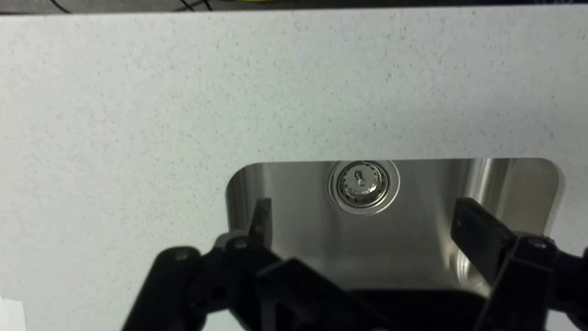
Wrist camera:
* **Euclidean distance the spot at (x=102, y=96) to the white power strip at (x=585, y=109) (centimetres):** not in the image
* **drain strainer (x, y):** (x=360, y=181)
* **the spot at (x=195, y=56) to the spot at (x=372, y=119) dist (centimetres):** 18.7
* **est. distance the spot at (x=321, y=43) to the spot at (x=176, y=82) (centimetres):** 14.8
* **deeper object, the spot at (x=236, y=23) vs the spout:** not in frame
